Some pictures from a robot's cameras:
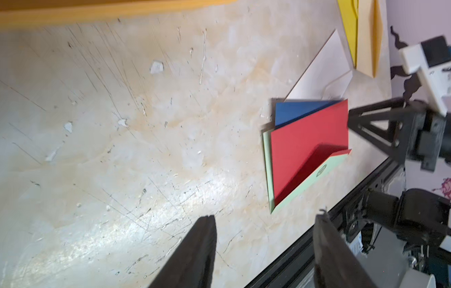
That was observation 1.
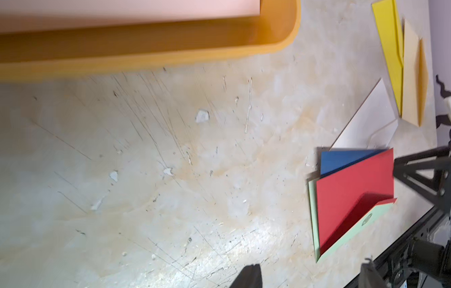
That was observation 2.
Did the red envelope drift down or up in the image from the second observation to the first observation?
Up
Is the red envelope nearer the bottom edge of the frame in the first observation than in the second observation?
No
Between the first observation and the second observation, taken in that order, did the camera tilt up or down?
Up
